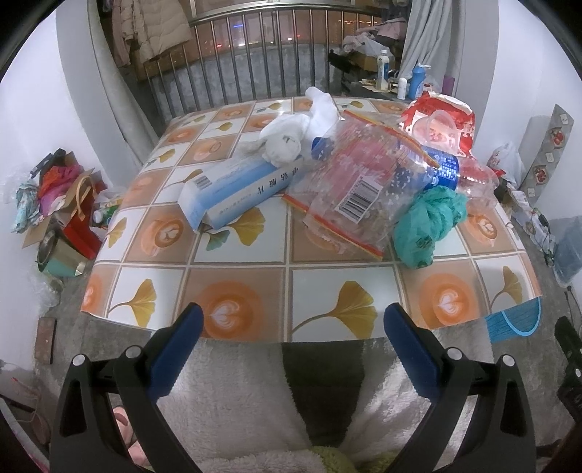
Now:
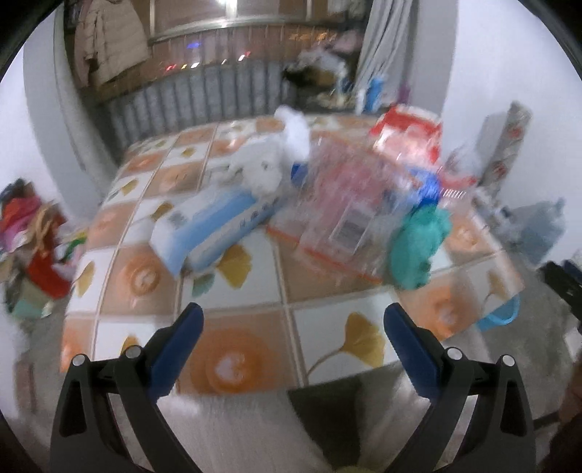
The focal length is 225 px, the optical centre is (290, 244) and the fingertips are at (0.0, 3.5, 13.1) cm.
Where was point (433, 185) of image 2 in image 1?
[451, 169]
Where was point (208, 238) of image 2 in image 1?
[226, 199]
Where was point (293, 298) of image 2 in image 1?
[295, 259]
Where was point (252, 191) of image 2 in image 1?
[271, 161]
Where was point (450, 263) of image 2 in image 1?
[462, 252]
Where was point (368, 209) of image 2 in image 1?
[377, 183]
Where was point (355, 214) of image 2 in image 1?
[364, 187]
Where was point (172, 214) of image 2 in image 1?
[199, 178]
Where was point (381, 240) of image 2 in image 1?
[388, 214]
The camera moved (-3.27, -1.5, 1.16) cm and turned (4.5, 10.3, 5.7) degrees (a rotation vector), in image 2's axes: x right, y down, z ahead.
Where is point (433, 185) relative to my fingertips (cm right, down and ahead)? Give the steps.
Same point in image 1: (451, 169)
Lens distortion: too large to triangulate
Depth by eye ≈ 21.3 cm
Right of the camera ≈ 16.5 cm
Down from the camera ≈ -6.8 cm
Offset = (right, down, depth) - fingertips = (16.5, -6.8, 21.3) - (0.0, 3.5, 13.1) = (16.5, -10.3, 8.2) cm
Between the fingers? no
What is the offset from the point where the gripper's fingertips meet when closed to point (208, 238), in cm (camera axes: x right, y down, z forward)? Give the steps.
Same point in image 1: (226, 199)
Lens distortion: small
Corrected for the turn = (226, 199) rotated by (-4.5, -10.3, -5.7) degrees = (177, 224)
Shift in x = 177 - 208 = -31 px
Pixels from centre = 177 - 290 = -113 px
Depth = (focal length · move right - pixels from centre · move ahead) / shift = (225 · (-3.27) - (-113) · 1.16) / (-31) = (-735.75 - (-131.08)) / (-31) = -604.67 / (-31) = 19.5 cm
Right of the camera ≈ -7.5 cm
Down from the camera ≈ -0.6 cm
Offset = (right, down, depth) - fingertips = (-7.5, -0.6, 19.5) - (0.0, 3.5, 13.1) = (-7.5, -4.1, 6.4) cm
Between the fingers? no
